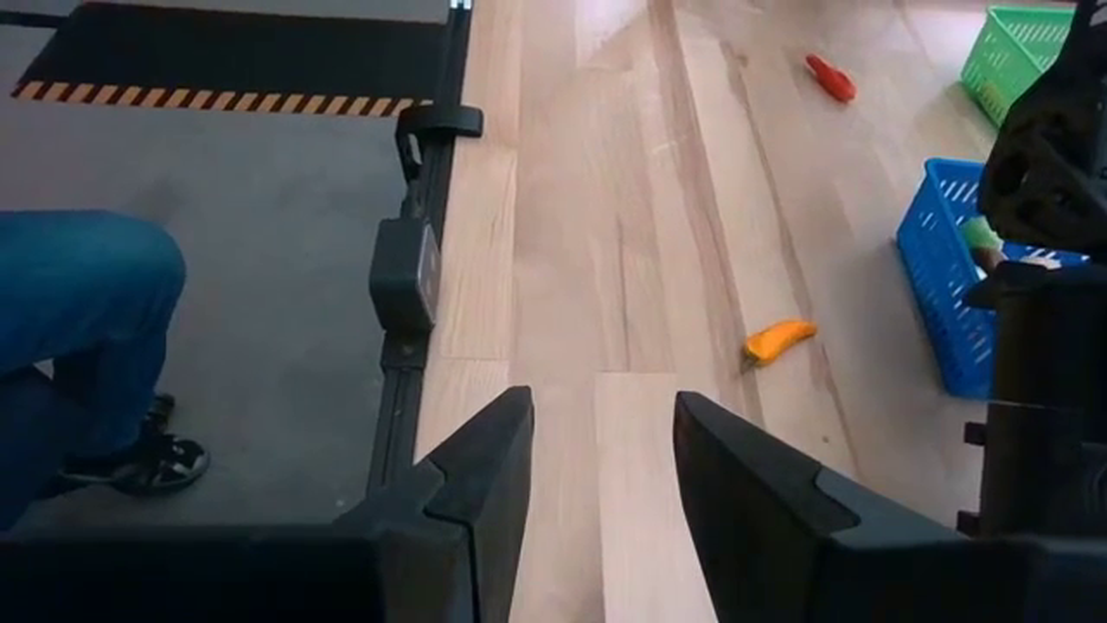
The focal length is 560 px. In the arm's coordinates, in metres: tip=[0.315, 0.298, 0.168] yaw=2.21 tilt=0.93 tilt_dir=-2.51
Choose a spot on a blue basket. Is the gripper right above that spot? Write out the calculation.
Blue basket: pixel (940, 262)
Where the gripper would land: (575, 564)
Gap right in the picture ≈ 0.218 m
Gap up in the picture ≈ 0.162 m
Picture right, in the arm's axes = (cos(yaw), sin(yaw)) = (cos(2.21), sin(2.21)) = (-0.597, 0.803)
Picture up, in the arm's axes = (-sin(yaw), cos(yaw)) = (-0.803, -0.597)
Move = gap right * picture right + gap up * picture up = 0.218 * (-0.597, 0.803) + 0.162 * (-0.803, -0.597) = (-0.260, 0.078) m
New position = tip + move = (0.315, 0.298) + (-0.260, 0.078) = (0.055, 0.376) m
Distance to move = sqrt((-0.260)^2 + 0.078^2) = 0.271 m
Lined up (within 0.02 m)? 0.271 >= 0.02, so no
